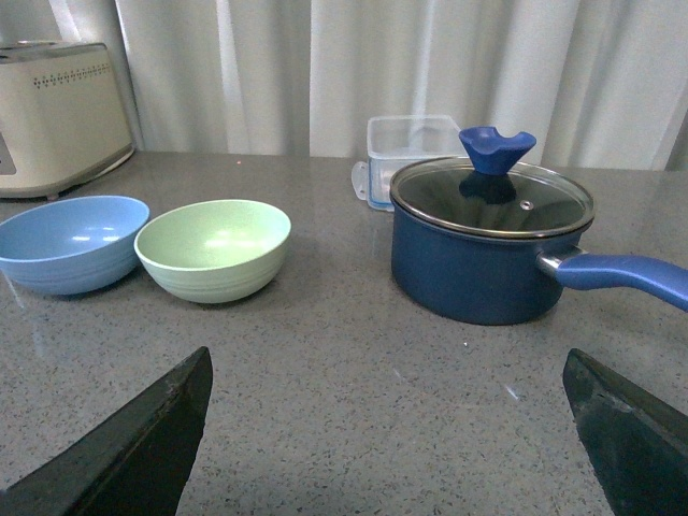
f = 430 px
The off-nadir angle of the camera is 60°.
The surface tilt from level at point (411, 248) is 87°.
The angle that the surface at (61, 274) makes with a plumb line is 16°.
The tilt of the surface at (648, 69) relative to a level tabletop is 88°.
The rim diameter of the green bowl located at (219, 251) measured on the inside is 12.8 cm.
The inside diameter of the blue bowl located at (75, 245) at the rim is 12.8 cm.
